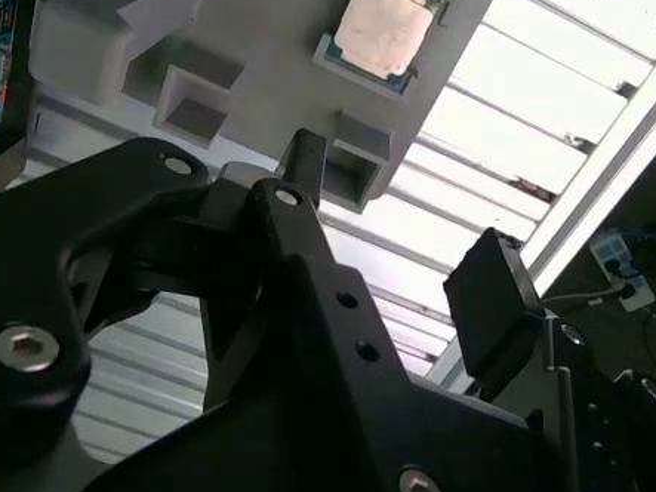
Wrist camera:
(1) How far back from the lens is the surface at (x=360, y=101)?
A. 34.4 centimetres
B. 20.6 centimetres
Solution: A
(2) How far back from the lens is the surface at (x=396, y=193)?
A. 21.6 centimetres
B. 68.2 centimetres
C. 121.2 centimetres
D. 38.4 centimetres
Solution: D
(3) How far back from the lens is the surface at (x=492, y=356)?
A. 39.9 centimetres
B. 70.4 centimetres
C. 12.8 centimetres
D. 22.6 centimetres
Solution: C
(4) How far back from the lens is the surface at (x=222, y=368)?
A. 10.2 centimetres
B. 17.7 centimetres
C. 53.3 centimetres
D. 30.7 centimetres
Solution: A
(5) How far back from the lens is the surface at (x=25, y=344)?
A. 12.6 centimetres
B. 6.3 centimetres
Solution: B
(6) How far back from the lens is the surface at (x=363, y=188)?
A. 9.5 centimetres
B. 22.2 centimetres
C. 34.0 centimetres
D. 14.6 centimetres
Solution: C
